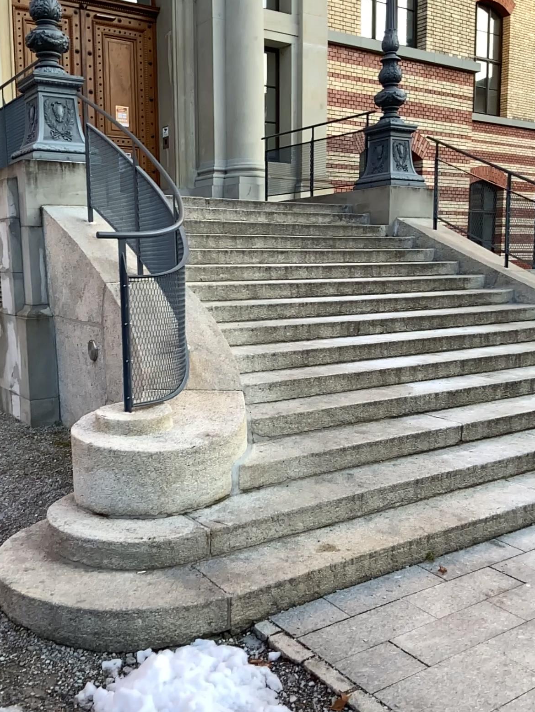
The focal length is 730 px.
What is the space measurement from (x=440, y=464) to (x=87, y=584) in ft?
7.28

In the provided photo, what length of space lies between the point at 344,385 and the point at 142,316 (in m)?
1.69

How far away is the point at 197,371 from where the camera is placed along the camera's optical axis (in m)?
4.36

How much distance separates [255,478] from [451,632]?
127cm

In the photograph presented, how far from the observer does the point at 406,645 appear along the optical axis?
287 cm

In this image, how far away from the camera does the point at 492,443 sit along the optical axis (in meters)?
4.65

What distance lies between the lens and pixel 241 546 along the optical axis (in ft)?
11.0

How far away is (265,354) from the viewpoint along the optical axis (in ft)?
16.3

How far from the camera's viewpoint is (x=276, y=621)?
3065mm

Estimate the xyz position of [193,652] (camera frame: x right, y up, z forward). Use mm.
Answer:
(-280, -1124, 2741)

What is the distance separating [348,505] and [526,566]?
2.95 feet

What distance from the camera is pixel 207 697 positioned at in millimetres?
2449

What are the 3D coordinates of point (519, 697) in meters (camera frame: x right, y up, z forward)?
(0.88, -1.19, 2.57)

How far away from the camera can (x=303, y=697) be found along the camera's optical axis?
101 inches

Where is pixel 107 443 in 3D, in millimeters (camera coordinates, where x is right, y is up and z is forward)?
(-746, -410, 3371)

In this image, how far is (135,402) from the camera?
3.89 m

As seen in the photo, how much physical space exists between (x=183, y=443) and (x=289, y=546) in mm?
698

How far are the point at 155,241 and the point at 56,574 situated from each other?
1718 mm
